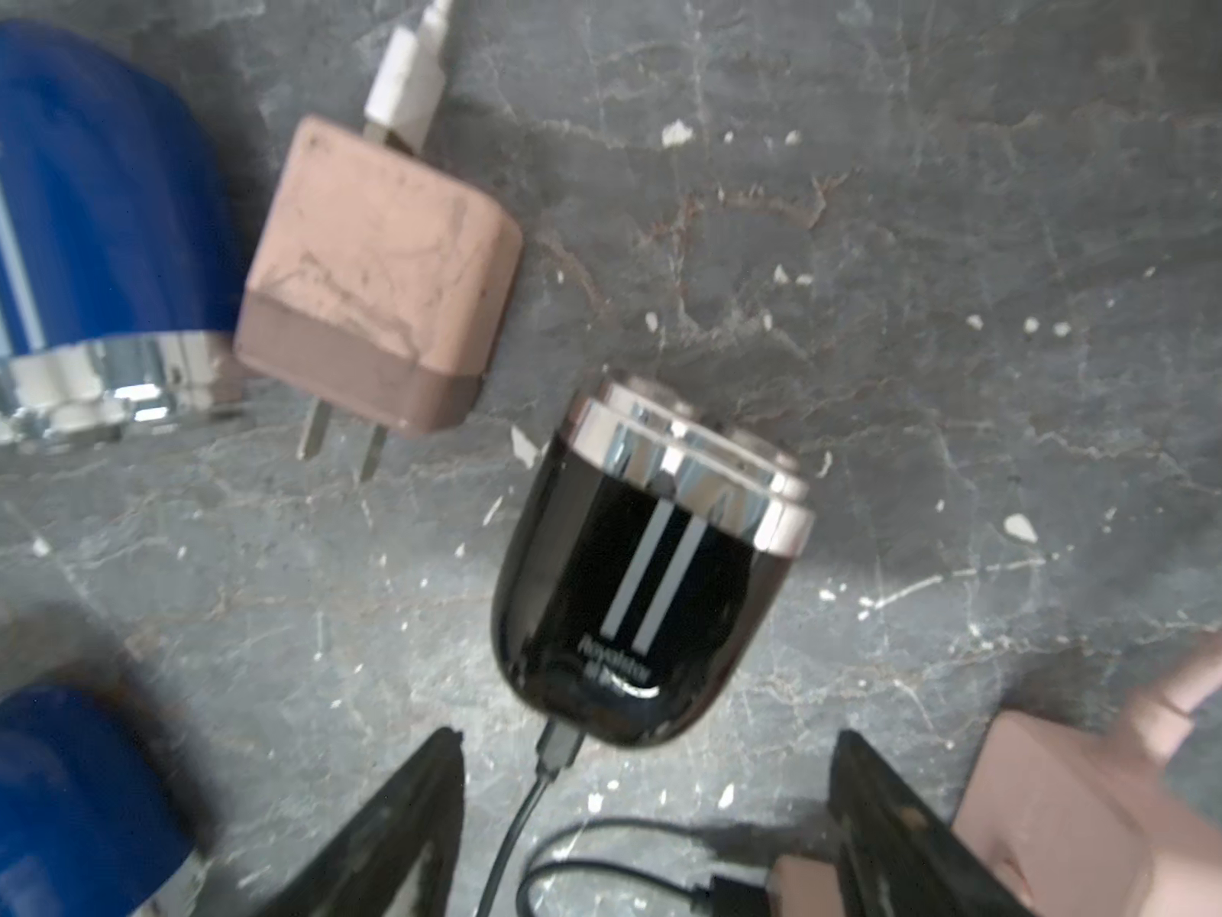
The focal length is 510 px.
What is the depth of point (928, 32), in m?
0.112
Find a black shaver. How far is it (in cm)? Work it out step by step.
Location: (667, 520)
Edge pixels: (555, 718), (713, 427)
Span in the image = √((713 − 555)² + (718 − 427)²) = 331 px
Physical span ≈ 6.5 cm
Distance from the camera = focal length × physical span ÷ span in the image = 510 × 6.5 ÷ 331 = 10.0 cm
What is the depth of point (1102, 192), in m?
0.117
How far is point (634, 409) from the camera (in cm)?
9.6
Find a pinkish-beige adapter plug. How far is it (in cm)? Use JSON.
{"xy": [1070, 816], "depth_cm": 11.4}
